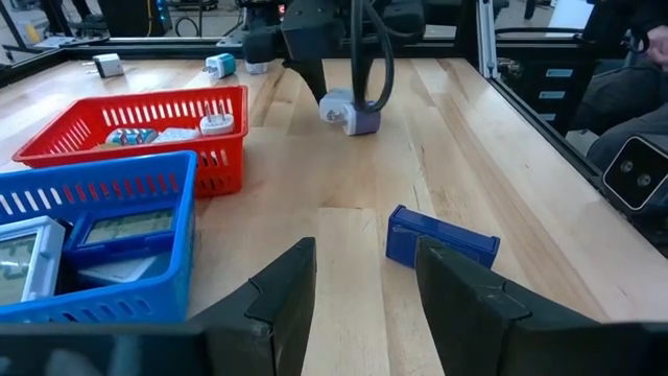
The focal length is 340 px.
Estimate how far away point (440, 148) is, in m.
0.341
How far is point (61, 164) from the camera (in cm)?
22.4
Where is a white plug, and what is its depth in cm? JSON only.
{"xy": [216, 123], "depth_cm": 30.7}
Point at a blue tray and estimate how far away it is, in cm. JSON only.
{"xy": [68, 191], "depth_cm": 21.4}
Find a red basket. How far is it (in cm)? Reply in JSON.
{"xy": [163, 110], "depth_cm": 32.2}
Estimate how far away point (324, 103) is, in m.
0.380
